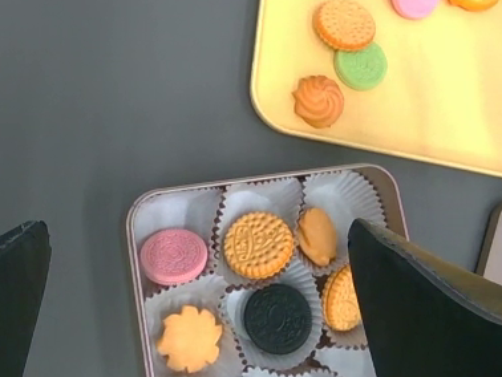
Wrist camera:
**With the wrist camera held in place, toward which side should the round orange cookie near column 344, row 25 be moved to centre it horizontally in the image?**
left

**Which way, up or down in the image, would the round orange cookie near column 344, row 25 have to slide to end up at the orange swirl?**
down

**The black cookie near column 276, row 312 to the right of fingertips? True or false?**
true

